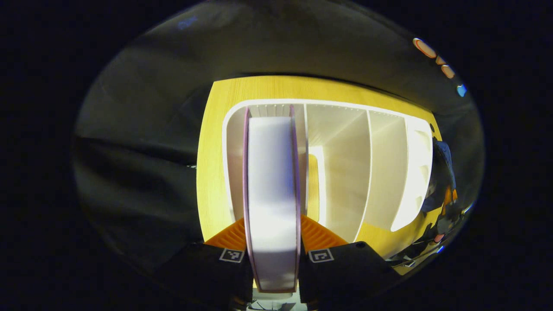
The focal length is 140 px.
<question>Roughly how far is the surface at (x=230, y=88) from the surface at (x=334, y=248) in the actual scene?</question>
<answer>0.386 m</answer>
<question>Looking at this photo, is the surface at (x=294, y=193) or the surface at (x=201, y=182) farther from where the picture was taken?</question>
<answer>the surface at (x=201, y=182)</answer>
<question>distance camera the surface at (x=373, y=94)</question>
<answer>0.335 m</answer>
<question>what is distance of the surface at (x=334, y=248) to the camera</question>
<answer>0.066 m</answer>
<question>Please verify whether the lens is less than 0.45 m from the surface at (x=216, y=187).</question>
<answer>yep</answer>
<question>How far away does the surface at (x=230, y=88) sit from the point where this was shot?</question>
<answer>0.297 m</answer>
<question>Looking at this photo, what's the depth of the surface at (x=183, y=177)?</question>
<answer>0.490 m</answer>
